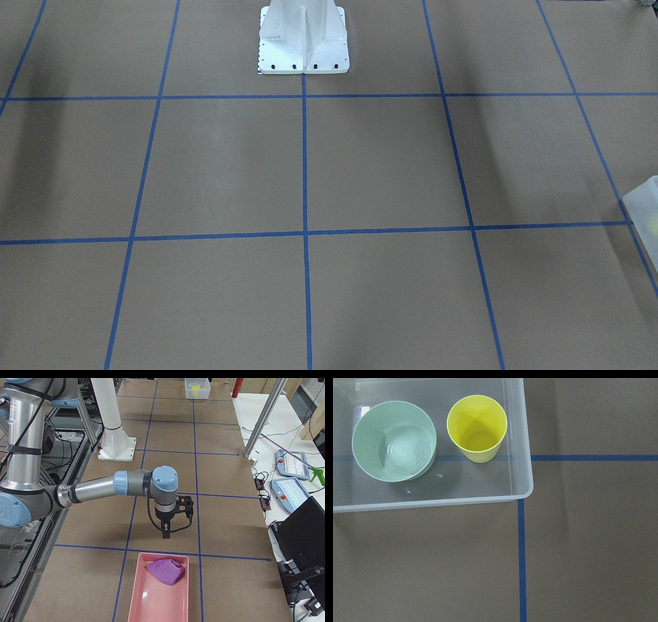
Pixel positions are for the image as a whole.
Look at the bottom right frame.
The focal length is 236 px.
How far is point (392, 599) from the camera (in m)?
0.354
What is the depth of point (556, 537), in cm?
36.8
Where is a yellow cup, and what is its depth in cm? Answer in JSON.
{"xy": [477, 428], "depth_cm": 37.2}
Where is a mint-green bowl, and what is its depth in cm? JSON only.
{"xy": [394, 440], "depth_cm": 38.2}
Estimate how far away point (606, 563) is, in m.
0.364
